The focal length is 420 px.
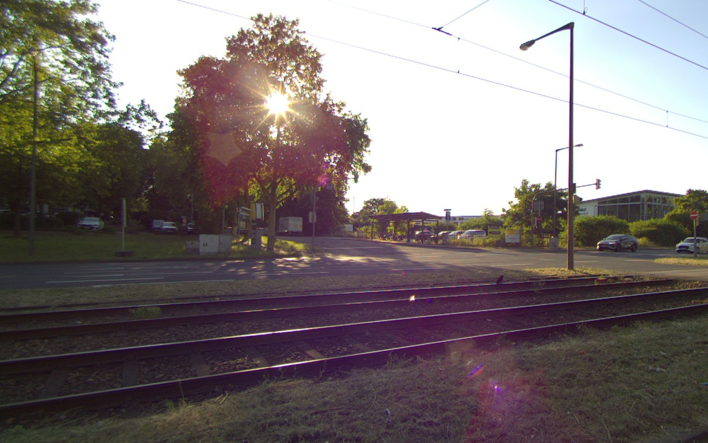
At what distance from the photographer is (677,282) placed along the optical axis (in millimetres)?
13397

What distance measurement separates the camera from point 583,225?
4887 cm

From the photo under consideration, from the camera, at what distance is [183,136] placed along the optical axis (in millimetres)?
37121

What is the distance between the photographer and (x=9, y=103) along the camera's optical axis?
935 inches

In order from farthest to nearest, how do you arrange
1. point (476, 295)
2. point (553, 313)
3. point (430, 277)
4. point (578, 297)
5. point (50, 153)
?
1. point (50, 153)
2. point (430, 277)
3. point (476, 295)
4. point (578, 297)
5. point (553, 313)

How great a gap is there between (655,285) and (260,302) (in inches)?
454

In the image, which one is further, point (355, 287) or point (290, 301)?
point (355, 287)

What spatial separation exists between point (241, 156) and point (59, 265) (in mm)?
13913

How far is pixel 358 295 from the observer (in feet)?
33.6

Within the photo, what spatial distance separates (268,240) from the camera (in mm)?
39474

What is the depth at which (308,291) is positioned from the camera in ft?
34.0

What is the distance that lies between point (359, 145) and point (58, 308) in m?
36.2

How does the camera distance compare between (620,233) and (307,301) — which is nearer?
(307,301)

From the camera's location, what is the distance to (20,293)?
873cm

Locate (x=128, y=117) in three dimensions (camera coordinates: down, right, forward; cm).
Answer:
(-647, -1460, 2832)

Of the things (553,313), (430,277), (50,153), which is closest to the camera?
(553,313)

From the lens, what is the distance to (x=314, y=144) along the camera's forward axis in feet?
124

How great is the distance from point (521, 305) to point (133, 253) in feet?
75.0

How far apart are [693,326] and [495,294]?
4.71 metres

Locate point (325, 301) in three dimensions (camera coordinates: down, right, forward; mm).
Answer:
(1719, -621, 9440)

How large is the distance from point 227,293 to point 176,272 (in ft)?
21.3

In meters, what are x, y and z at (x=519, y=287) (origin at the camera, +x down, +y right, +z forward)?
(1.67, 4.39, 10.98)

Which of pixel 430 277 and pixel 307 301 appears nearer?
pixel 307 301
